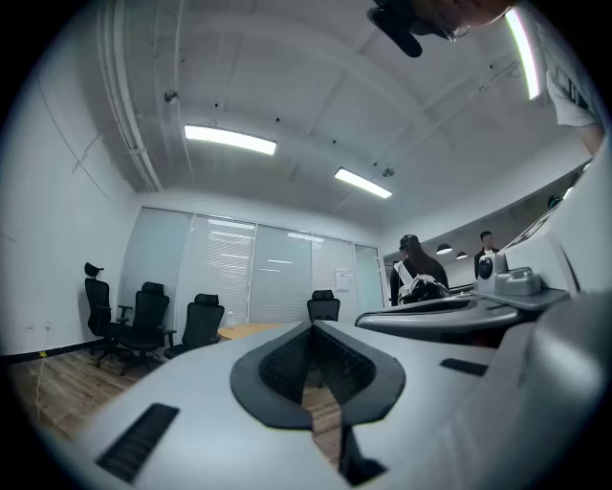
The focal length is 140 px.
Query: From where the camera stands, is the point at x=293, y=251 or the point at x=358, y=233 closer?
Result: The point at x=293, y=251
Query: At what distance from the camera does the point at x=239, y=165 appear (m)? No need to be exact.
Result: ~2.6 metres
Query: What's the z-distance of the point at x=417, y=229 from the camera (m)? No need to be exact.
Result: ~2.8 metres
Query: Give the depth of the point at x=384, y=195 relative to the camera. (in m) No need to be exact.
Result: ~2.3 metres
